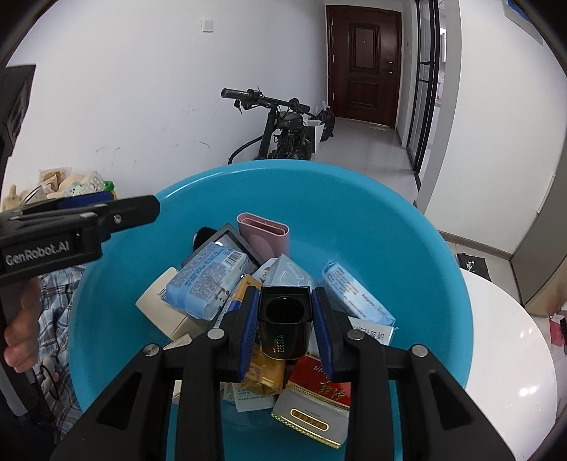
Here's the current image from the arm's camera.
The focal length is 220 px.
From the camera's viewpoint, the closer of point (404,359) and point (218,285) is point (404,359).
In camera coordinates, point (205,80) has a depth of 0.838m.
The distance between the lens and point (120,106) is 0.504m.
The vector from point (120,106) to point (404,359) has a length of 0.918m.
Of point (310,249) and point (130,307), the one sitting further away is point (310,249).
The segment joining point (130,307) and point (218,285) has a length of 0.120m.
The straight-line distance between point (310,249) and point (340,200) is 0.069m.
